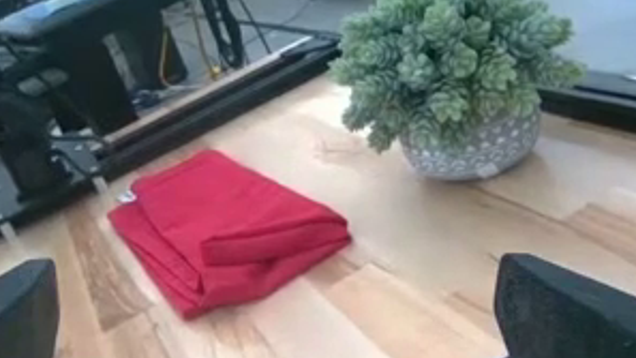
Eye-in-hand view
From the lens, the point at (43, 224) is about 69.1 cm away.
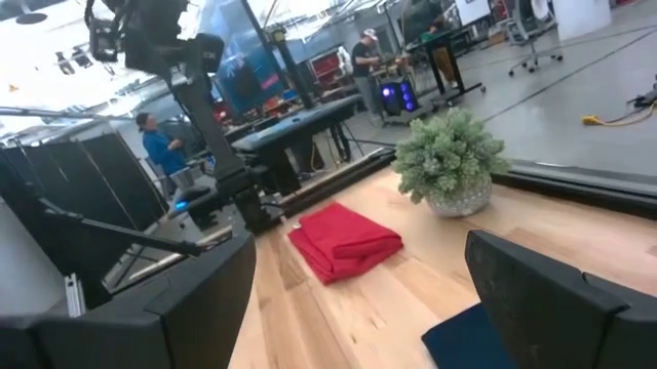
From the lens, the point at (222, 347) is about 8.2 cm away.
